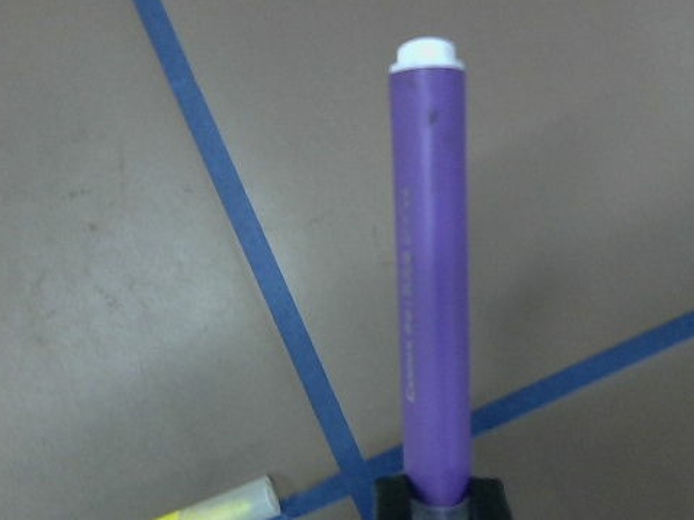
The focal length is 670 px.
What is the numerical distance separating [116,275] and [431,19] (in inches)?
6.64

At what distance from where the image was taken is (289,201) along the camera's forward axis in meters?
0.281

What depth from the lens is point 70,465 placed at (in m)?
0.277

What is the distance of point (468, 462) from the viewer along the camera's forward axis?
152 millimetres

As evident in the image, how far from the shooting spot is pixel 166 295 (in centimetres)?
28.0

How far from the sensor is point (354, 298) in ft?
0.911

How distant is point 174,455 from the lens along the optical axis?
10.86 inches

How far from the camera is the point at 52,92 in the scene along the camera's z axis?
0.287 meters

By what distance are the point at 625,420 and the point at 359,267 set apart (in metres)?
0.127

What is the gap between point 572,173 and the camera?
27.7 centimetres

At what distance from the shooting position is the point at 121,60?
0.287 m

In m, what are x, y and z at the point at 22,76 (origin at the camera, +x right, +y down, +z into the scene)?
(-0.134, -0.076, 0.288)

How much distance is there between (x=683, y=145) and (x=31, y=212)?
0.273 m

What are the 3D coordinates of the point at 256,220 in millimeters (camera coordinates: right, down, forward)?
(-37, -16, 281)

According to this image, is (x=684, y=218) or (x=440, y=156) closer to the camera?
(x=440, y=156)

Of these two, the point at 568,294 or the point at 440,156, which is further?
the point at 568,294

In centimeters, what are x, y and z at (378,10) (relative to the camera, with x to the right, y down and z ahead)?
(1.3, -10.5, 28.5)

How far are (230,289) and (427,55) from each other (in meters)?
0.167

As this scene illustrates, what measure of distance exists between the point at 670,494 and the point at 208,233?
0.219m

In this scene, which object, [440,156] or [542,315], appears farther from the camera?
[542,315]

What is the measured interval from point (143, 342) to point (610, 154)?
0.685 ft
